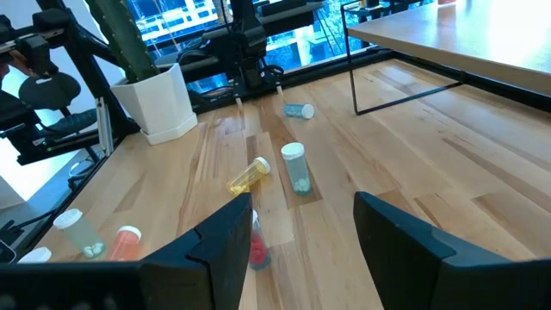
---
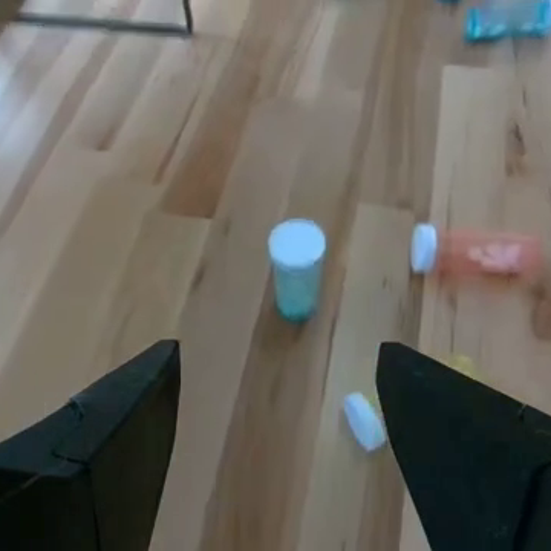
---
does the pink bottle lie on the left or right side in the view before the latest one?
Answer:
left
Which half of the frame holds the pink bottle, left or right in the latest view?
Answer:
right
